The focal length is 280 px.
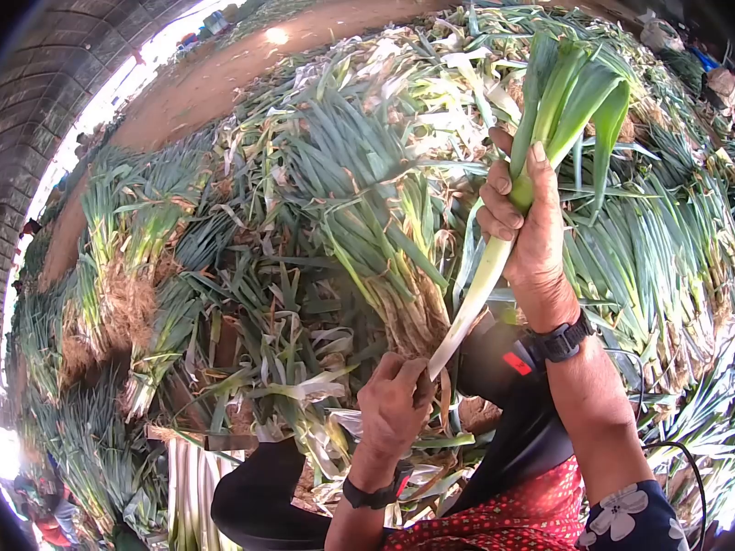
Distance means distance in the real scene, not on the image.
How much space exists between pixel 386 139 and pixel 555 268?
30.45 inches

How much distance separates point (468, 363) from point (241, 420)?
2.509ft

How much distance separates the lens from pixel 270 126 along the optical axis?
1.12 m

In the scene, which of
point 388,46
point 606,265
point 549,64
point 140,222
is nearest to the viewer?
point 549,64

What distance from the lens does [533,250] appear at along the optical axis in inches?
8.22

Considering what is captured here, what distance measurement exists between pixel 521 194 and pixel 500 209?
24 millimetres

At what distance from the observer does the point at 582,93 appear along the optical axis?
14.8 cm

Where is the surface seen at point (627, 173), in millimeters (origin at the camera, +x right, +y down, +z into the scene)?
(1010, -413, 688)

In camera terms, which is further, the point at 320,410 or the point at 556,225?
the point at 320,410

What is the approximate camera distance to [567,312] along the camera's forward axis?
0.21m

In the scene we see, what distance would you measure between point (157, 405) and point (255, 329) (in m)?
0.67

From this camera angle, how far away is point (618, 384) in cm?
19.5

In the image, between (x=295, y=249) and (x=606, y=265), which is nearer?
(x=606, y=265)

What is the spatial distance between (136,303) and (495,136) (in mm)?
1315

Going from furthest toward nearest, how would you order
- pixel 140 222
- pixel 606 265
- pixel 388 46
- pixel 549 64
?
pixel 140 222 > pixel 388 46 > pixel 606 265 > pixel 549 64

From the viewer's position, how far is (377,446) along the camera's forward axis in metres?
0.28

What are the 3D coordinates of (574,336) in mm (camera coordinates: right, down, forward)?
(196, 56, 210)

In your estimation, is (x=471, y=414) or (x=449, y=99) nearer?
(x=471, y=414)

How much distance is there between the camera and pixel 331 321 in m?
0.87

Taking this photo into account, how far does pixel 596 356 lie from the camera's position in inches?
8.14

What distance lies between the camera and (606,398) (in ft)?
0.64

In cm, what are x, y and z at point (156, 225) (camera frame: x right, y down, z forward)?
(-100.2, -24.6, 104.3)

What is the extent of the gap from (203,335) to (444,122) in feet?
3.91
